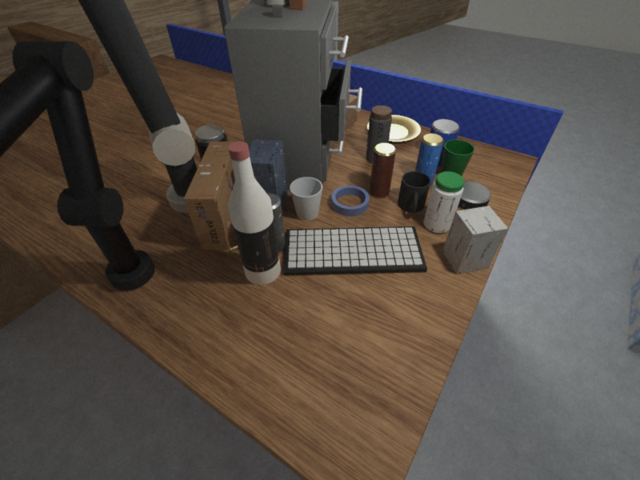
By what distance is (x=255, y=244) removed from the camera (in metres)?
0.656

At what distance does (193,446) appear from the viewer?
1.237m

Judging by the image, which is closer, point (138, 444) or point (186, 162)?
point (186, 162)

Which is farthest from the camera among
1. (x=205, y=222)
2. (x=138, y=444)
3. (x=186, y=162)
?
(x=138, y=444)

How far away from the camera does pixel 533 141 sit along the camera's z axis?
43.73 inches

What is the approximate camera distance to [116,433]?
1.269 meters

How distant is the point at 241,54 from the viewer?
2.385ft

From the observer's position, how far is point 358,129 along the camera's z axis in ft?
3.885

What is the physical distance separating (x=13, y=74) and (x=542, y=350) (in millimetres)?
1779

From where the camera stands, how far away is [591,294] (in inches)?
65.11

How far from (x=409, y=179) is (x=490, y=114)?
0.463 meters

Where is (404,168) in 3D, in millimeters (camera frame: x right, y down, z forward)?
(241, -205, 1025)

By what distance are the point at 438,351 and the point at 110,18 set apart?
31.64 inches

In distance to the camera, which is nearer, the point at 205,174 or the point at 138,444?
the point at 205,174

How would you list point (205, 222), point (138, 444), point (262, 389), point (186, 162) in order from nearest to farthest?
point (262, 389) < point (205, 222) < point (186, 162) < point (138, 444)

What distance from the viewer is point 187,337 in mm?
661

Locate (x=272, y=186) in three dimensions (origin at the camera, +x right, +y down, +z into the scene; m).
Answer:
(-0.108, -0.121, 0.812)

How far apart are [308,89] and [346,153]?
0.344 m

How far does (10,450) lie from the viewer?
4.051ft

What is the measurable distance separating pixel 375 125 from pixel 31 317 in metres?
1.713

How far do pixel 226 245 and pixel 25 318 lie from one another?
4.640ft

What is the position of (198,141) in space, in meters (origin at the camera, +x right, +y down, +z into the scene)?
(-0.304, -0.246, 0.892)

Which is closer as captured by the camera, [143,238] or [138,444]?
[143,238]
